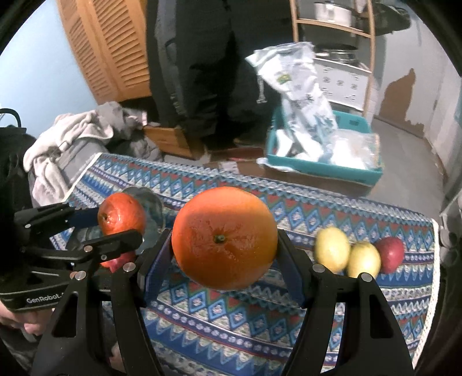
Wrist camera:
[request] Can you estimate how wide the larger orange at (225, 232) actually is?
A) 3.5 cm B) 6.1 cm C) 10.5 cm D) 18.2 cm
[reply] B
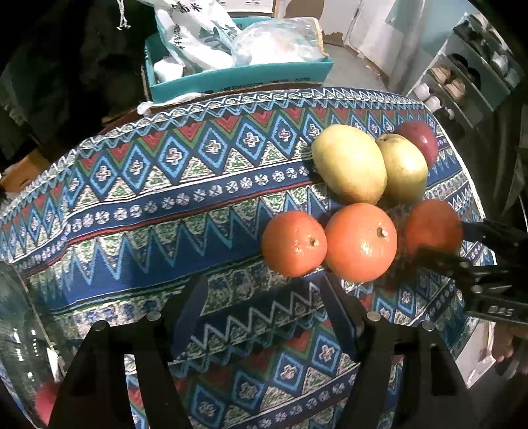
[request] Can you estimate how wide the small orange at (294, 240) actually is?
A) 2.2 cm B) 18.5 cm C) 4.5 cm D) 9.1 cm
[reply] C
